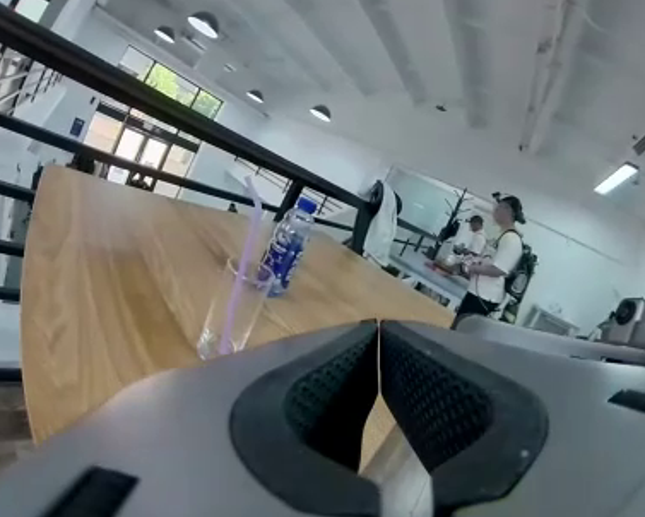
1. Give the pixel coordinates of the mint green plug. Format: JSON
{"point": null}
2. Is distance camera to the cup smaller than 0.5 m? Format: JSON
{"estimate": true}
